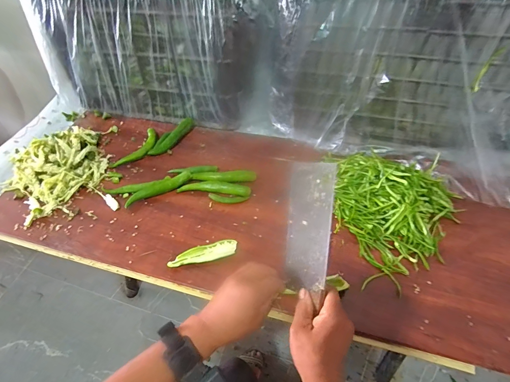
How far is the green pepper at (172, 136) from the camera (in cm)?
63.6
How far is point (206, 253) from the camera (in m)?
0.46
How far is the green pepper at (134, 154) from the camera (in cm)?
63.4
